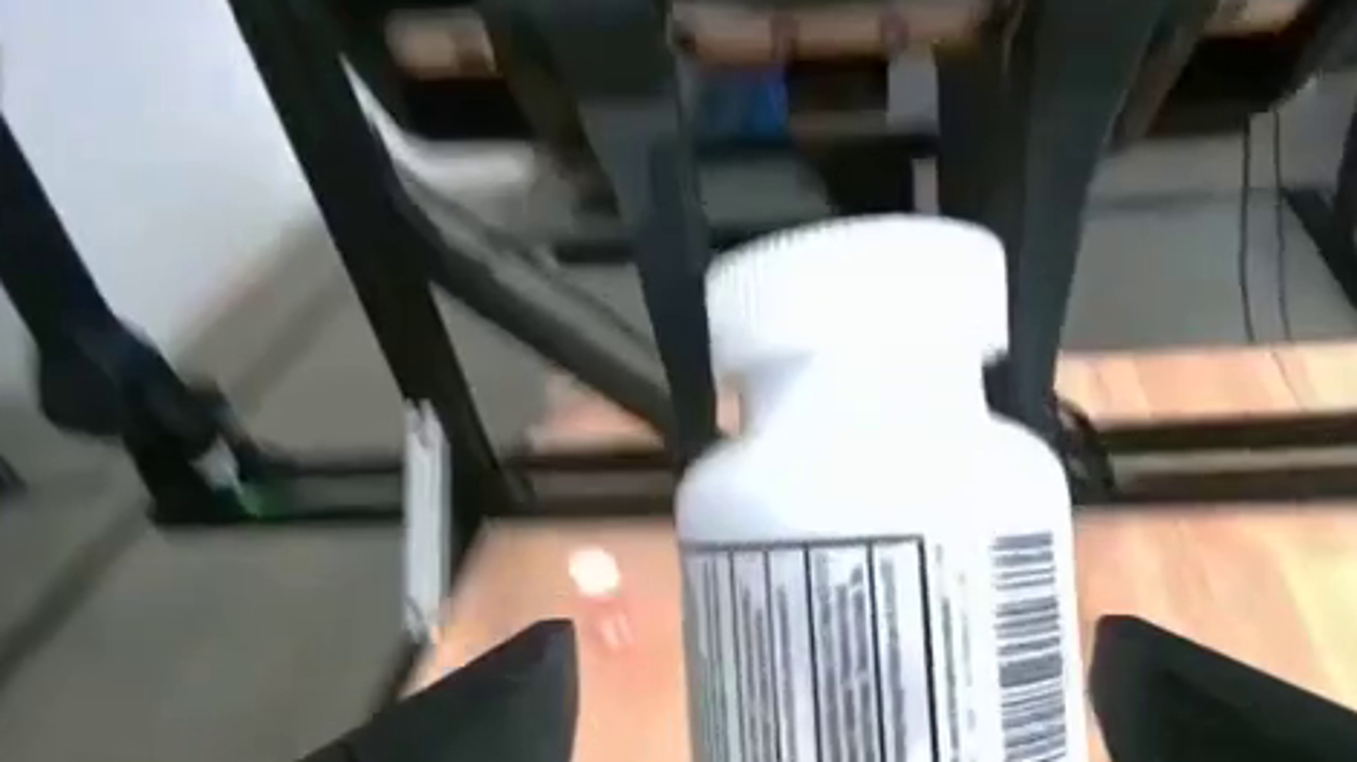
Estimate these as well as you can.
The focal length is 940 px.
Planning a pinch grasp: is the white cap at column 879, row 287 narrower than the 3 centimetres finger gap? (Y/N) Y.
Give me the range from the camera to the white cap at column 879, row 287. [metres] 0.125 metres.
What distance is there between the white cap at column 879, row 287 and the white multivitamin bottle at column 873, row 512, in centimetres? 3.1 centimetres.
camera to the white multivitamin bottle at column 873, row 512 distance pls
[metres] 0.116 metres.
